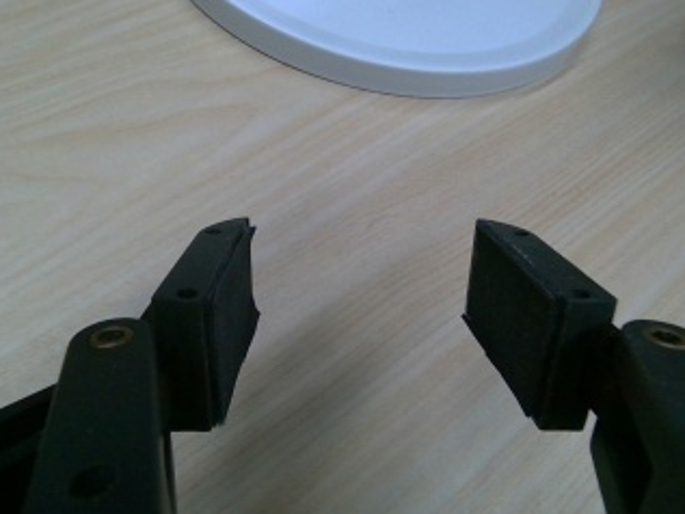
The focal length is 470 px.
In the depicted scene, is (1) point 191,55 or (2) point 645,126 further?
(2) point 645,126

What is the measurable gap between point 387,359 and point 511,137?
0.102 m

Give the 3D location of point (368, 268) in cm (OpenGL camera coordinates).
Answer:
(0.8, -0.4, -14.2)

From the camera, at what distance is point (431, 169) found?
16.4 centimetres

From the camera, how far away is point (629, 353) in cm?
6.9

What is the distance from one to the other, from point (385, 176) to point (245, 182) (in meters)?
0.047

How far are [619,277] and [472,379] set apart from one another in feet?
0.220

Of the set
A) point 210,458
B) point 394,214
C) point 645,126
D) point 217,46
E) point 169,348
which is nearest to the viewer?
point 169,348

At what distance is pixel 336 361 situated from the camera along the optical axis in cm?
12.7

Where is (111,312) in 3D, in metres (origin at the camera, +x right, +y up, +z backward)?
(-0.061, -0.015, -0.122)

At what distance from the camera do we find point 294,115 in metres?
0.164

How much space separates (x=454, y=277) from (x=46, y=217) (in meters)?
0.121

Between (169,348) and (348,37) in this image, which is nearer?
(169,348)

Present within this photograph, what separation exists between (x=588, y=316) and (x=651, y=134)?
0.158 m

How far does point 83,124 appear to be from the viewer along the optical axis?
0.147 meters

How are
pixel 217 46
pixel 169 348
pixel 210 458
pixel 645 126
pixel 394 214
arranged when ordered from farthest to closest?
1. pixel 645 126
2. pixel 217 46
3. pixel 394 214
4. pixel 210 458
5. pixel 169 348

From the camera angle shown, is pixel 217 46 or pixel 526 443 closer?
pixel 526 443

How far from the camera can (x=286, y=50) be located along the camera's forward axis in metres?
0.170

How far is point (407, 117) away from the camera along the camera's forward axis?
17.3 centimetres

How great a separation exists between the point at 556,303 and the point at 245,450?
7.9 cm

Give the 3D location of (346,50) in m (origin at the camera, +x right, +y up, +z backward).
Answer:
(0.002, 0.074, -0.167)

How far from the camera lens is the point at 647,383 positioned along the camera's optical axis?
0.205 feet

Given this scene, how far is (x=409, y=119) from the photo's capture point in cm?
17.3
